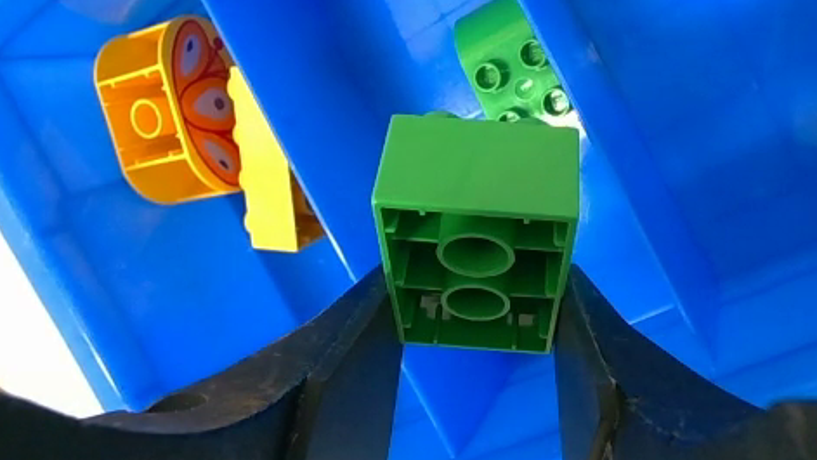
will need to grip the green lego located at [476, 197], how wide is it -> Approx. 3.2 centimeters
